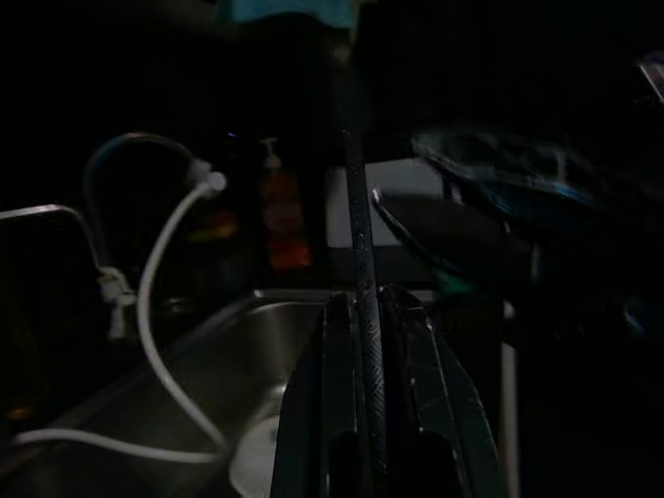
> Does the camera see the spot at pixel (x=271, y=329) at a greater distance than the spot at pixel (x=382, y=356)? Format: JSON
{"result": true}
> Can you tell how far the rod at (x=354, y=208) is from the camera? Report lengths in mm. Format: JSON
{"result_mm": 109}
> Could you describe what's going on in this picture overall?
It's a very dark view of a metal sink area, with the gripper's dark jaws reaching in from the bottom around a thin, textured strip. A pale hose curves over the sink on the left, and behind it are a pump bottle with orange contents and a whitish boxy shape. Blurry, shiny shapes fill the shadows on the right.
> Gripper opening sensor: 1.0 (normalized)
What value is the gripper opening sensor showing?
The gripper opening sensor reads 1.0 (normalized).
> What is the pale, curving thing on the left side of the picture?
It's a whitish flexible hose that loops down into the sink.
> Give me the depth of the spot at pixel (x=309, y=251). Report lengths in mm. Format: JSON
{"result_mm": 895}
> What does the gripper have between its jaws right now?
A long, thin, dark textured strip
